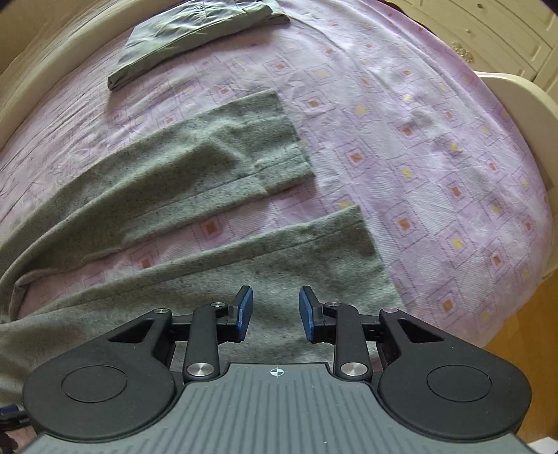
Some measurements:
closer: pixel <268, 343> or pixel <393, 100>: pixel <268, 343>
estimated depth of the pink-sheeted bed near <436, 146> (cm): 25
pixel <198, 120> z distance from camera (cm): 28
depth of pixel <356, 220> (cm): 22
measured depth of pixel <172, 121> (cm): 30
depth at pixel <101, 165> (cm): 29
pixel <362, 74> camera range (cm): 29
